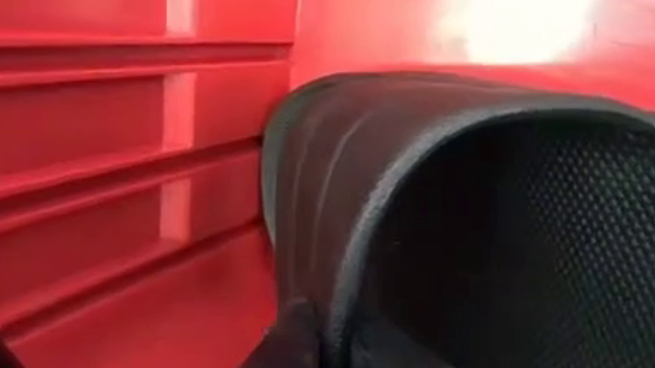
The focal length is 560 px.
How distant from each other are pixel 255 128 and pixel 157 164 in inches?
1.76

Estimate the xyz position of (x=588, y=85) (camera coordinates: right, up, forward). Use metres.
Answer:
(0.073, 0.027, 0.165)

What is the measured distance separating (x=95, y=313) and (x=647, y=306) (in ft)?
0.444

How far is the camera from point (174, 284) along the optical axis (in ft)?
0.540

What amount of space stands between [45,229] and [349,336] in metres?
0.080

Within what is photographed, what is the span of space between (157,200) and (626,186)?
0.394ft

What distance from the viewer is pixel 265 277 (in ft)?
0.660

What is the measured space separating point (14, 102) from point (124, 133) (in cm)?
3.2

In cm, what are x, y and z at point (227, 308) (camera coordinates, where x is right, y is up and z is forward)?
(-3.3, -4.2, 18.2)

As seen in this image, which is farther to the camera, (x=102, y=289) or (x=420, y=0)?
(x=420, y=0)

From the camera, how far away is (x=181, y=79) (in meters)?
0.156

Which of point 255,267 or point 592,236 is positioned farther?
point 255,267

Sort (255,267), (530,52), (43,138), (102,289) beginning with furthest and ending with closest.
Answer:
(255,267) → (530,52) → (102,289) → (43,138)

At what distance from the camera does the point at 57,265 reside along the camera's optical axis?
130 mm

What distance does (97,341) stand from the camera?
138 millimetres

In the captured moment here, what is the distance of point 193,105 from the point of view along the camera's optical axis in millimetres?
159

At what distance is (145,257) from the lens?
0.505 feet

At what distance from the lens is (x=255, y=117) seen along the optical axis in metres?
0.189

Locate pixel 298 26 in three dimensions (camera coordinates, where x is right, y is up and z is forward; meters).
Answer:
(-0.011, 0.055, 0.200)

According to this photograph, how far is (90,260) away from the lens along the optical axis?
139mm

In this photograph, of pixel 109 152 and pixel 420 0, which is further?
pixel 420 0

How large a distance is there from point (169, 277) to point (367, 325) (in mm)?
91

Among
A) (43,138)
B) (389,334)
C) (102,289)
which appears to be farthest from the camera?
(102,289)
